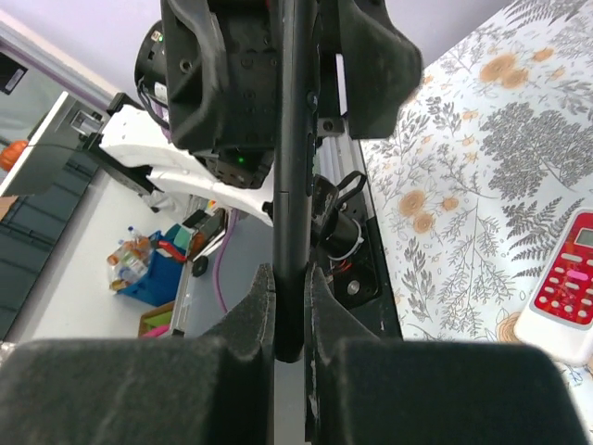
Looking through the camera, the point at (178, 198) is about 1.4 metres away.
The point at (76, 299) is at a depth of 2.1 metres.
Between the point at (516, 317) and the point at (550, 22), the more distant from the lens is the point at (550, 22).
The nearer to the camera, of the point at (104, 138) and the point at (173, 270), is the point at (104, 138).
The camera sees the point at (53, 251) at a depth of 2.1 metres.
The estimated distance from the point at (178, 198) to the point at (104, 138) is 0.9 metres.
